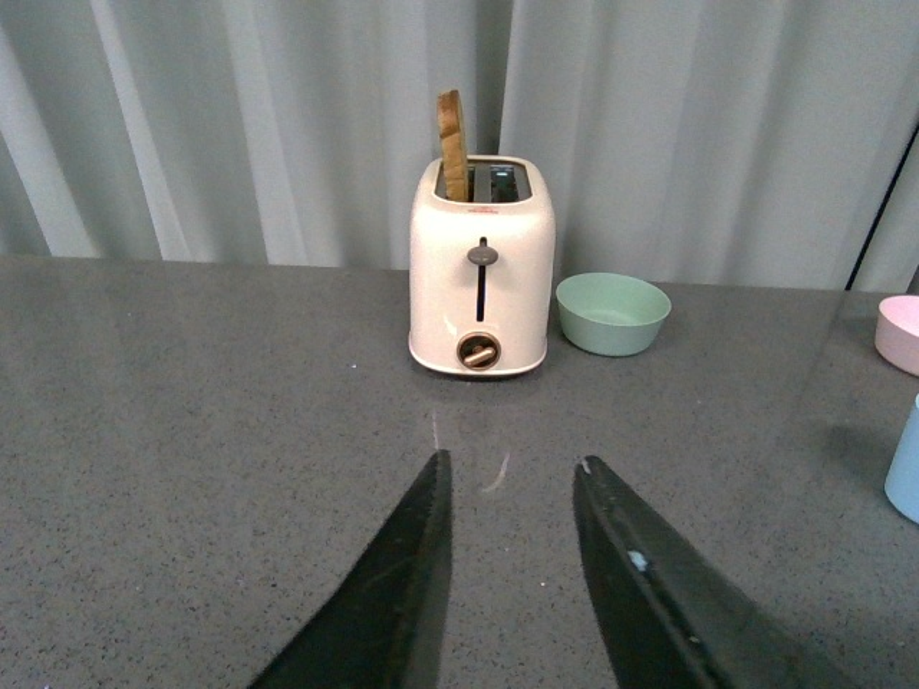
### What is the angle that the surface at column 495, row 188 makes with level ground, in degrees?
2°.

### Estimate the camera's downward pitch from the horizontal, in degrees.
31°.

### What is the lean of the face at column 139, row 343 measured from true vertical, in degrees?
90°.

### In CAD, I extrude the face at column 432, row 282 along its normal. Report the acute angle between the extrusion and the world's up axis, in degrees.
89°.

